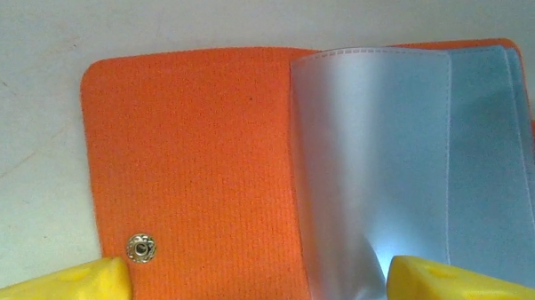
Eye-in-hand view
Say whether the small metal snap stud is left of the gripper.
yes
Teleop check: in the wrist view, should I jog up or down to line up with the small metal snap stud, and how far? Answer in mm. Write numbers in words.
six millimetres up
